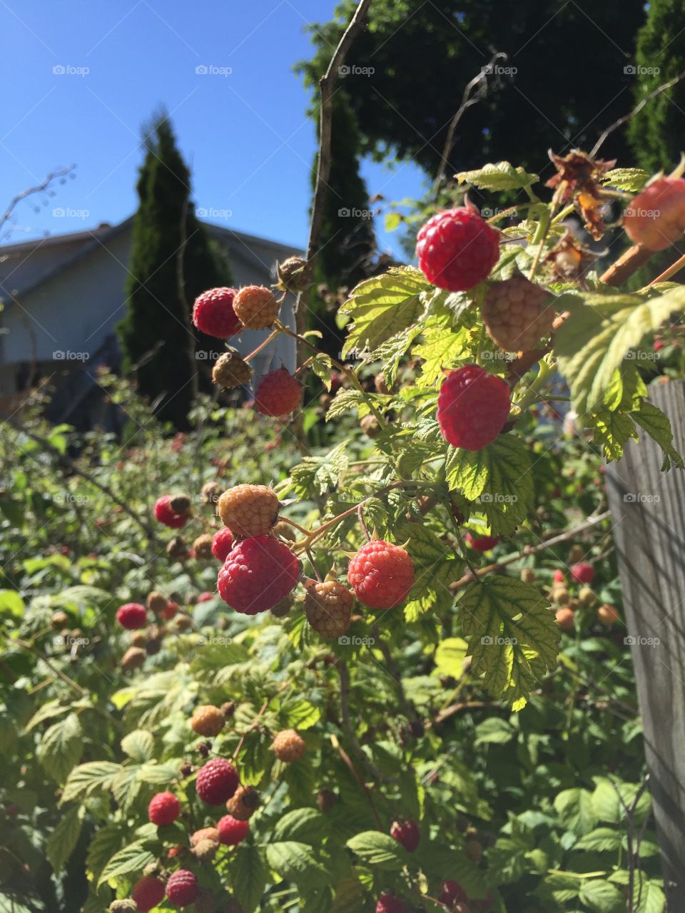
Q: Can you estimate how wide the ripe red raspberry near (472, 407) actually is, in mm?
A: 18 millimeters
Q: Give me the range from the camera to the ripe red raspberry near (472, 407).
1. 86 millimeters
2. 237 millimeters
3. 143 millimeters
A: 2
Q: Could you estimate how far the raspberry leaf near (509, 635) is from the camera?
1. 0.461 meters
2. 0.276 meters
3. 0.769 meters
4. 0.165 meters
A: 2
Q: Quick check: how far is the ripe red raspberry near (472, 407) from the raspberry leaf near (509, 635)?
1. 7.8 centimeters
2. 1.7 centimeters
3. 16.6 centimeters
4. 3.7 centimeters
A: 1
